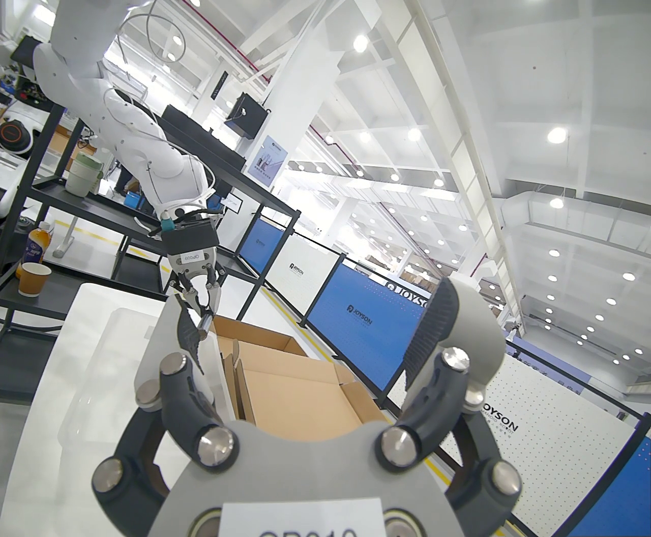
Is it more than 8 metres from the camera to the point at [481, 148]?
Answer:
no
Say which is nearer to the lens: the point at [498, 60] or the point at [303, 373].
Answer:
point at [303, 373]
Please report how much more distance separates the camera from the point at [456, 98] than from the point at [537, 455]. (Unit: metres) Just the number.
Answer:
1.71
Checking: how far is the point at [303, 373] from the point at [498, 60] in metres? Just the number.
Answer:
4.07
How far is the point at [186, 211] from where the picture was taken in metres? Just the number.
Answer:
0.40
